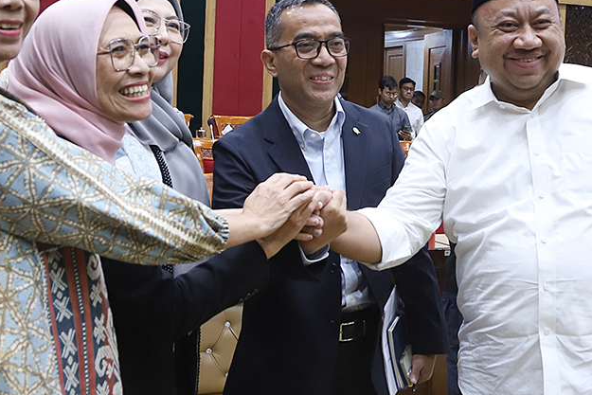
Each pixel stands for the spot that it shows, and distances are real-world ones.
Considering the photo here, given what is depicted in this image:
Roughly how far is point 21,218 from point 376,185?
1.14m

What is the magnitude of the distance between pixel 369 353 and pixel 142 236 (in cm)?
96

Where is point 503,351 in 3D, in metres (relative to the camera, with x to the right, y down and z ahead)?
(0.45, 0.33, 1.72)

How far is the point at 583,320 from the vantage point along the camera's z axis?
1.66 m

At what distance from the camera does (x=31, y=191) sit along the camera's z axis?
3.27 feet

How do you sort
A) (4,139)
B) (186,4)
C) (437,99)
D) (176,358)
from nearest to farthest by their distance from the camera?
(4,139)
(176,358)
(186,4)
(437,99)

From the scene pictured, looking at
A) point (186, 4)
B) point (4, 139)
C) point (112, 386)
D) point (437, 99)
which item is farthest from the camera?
point (437, 99)

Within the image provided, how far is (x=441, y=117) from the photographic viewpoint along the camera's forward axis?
6.17ft

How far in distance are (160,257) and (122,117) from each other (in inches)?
12.9

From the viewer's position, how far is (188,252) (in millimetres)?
1146

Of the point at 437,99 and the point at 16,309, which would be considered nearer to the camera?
the point at 16,309

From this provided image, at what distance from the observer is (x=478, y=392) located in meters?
1.76

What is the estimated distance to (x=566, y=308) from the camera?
1667mm

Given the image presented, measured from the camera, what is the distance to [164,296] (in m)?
1.32

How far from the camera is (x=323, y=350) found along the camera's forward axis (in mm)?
1801

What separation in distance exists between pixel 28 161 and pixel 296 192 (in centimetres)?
60

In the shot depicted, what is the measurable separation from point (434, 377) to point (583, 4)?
8238 millimetres

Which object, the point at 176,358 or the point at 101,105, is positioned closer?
the point at 101,105

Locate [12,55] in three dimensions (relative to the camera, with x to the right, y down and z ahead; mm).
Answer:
(-429, -215, 1169)

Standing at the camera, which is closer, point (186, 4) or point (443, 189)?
point (443, 189)

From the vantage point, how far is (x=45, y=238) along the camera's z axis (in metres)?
1.04

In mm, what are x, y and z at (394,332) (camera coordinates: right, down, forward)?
(234, 322, 1892)

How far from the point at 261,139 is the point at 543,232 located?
692 millimetres
